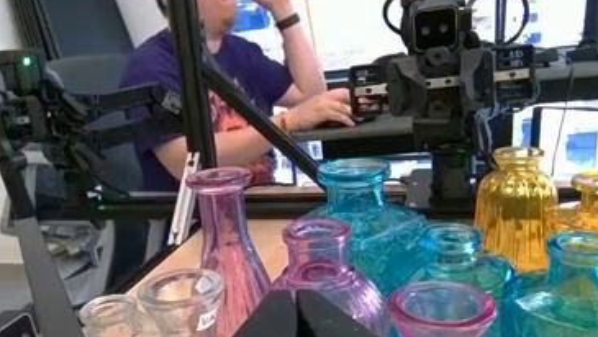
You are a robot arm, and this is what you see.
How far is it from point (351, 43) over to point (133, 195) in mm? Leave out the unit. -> 2809
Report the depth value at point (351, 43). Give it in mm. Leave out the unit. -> 3535
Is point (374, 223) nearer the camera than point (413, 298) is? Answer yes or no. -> No.
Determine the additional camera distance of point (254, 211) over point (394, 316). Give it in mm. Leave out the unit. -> 623
